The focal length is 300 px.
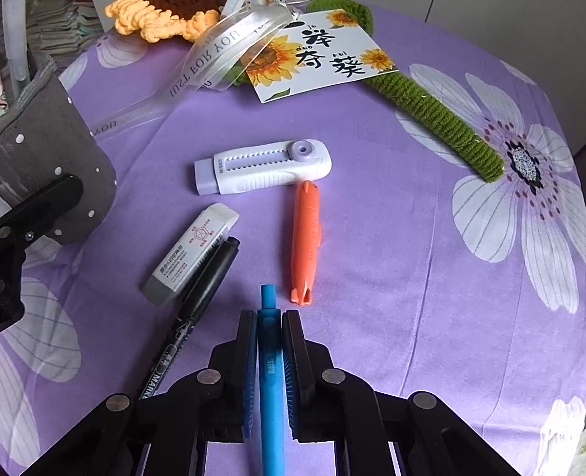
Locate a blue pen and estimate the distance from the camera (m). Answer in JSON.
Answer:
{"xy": [273, 443], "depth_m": 0.109}

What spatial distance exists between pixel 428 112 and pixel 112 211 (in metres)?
0.227

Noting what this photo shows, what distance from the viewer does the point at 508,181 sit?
199 millimetres

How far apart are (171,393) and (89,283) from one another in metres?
0.112

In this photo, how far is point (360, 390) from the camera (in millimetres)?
73

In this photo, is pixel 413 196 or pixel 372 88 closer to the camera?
pixel 413 196

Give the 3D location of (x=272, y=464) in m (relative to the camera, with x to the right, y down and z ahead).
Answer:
(-0.007, 0.101, 0.105)

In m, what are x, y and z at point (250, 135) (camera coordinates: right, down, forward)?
(-0.027, -0.068, 0.189)

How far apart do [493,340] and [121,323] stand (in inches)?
8.57

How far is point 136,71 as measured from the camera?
8.52 inches

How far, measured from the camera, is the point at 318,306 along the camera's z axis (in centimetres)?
14.9

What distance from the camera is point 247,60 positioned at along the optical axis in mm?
180

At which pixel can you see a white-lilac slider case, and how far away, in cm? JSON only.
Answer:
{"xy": [263, 168], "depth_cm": 16.2}

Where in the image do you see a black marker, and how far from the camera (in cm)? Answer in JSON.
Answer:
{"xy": [198, 293], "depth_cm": 13.6}

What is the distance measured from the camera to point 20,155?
0.082 meters

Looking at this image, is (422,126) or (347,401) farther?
(422,126)

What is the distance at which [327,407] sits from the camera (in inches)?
2.87

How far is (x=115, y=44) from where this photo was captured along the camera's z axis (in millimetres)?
237

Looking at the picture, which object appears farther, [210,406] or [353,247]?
[353,247]

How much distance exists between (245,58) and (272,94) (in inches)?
1.41

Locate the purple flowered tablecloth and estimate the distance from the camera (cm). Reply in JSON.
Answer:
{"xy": [416, 274], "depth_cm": 16.0}

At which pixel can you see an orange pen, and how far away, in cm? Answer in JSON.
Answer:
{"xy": [306, 245], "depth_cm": 15.1}

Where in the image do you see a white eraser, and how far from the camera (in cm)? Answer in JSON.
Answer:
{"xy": [193, 255], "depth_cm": 14.4}
